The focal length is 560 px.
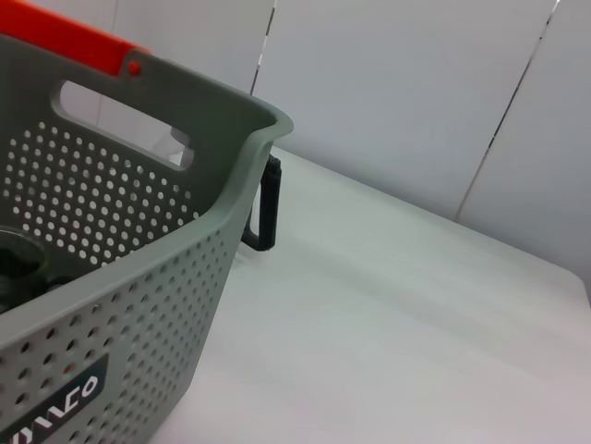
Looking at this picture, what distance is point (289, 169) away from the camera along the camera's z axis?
2.811 ft

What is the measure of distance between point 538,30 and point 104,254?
2.248 feet

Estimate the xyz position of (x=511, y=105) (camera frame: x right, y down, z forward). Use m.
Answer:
(0.325, -0.177, 0.835)

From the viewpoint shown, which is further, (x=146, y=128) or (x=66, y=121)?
(x=146, y=128)

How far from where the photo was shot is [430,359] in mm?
501

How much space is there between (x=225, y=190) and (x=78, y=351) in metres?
0.10

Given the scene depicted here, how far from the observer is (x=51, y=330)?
7.03 inches

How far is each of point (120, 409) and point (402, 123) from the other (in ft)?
2.37

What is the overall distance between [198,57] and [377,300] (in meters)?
0.41

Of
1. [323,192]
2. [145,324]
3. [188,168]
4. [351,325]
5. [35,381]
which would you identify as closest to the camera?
[35,381]

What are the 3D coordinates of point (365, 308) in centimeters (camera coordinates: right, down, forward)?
(7.3, 8.0, 54.6)

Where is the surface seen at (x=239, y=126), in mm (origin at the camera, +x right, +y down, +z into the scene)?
(-30, -60, 338)

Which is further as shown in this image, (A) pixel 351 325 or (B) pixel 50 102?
(A) pixel 351 325

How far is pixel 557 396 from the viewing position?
51.1 centimetres

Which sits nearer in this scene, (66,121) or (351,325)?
(66,121)

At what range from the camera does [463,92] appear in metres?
0.85

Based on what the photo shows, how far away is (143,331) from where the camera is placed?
243 mm

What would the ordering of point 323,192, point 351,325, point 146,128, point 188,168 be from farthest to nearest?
point 323,192 → point 146,128 → point 351,325 → point 188,168

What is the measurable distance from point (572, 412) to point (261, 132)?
1.316ft

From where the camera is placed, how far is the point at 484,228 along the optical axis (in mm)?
903

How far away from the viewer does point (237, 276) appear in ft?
1.73

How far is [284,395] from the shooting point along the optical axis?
0.40m

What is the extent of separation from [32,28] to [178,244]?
0.786ft
